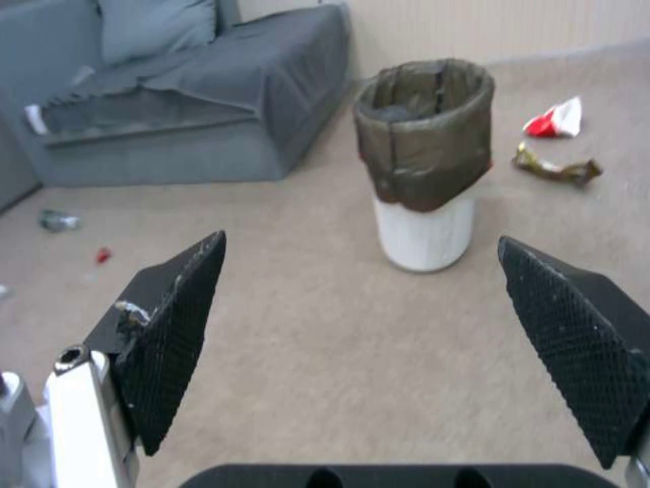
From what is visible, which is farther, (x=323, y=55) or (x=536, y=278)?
(x=323, y=55)

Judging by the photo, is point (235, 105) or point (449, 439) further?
point (235, 105)

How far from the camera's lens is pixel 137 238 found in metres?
1.094

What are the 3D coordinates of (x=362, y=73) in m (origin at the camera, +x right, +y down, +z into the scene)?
(0.194, -0.653, 1.658)

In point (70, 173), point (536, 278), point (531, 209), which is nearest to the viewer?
point (536, 278)

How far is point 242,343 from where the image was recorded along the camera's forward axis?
0.668 meters

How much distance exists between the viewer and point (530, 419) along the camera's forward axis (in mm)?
450

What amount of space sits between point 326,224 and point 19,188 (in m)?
1.649

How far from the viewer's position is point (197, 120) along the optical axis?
110.3 cm

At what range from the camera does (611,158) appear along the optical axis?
0.794 meters

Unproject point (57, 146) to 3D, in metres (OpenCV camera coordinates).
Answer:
(-1.205, -0.343, 1.484)

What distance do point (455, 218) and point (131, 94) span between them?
3.655ft

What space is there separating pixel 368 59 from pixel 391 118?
1.194 m

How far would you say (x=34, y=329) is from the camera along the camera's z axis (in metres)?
0.881

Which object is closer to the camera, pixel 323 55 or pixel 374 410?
pixel 374 410

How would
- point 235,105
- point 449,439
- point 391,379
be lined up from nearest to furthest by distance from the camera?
1. point 449,439
2. point 391,379
3. point 235,105

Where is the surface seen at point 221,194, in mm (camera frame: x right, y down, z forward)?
(-362, -138, 1164)

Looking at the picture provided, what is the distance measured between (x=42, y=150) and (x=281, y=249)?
1441mm

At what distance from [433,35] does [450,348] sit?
1.276m

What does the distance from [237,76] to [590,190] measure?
938mm

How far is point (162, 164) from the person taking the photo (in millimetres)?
1304

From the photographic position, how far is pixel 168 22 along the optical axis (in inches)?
58.12

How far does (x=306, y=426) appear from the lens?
51.7cm
